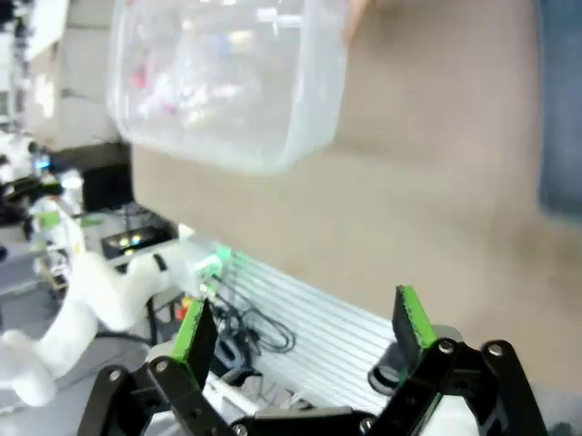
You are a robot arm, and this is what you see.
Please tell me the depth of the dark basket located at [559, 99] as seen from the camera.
Looks like 0.288 meters.

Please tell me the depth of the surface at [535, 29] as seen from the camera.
Looks like 0.278 meters.

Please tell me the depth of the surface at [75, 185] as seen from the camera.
Looks like 1.657 meters.

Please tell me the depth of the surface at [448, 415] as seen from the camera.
Looks like 0.439 meters.

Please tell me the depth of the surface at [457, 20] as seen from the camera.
Looks like 0.338 meters.

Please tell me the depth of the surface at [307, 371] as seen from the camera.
Looks like 0.866 meters.

